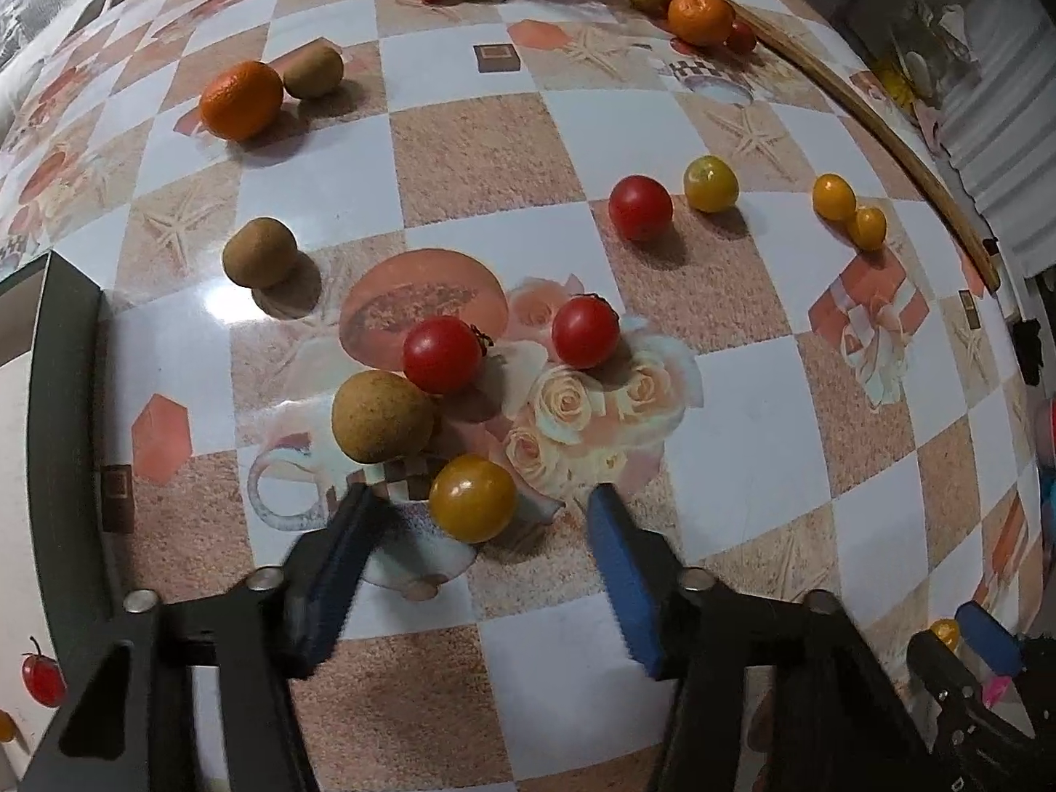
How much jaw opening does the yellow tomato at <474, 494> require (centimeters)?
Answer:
2.1
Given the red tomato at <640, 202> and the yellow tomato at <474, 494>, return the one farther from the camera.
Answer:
red tomato
